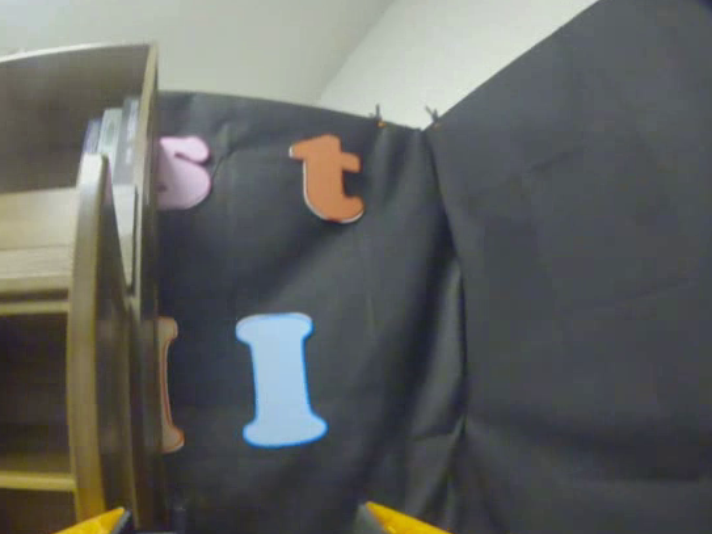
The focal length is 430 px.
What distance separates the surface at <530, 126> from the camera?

975 millimetres

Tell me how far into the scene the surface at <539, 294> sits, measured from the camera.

881 millimetres

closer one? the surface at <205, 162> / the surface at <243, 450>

The surface at <243, 450>

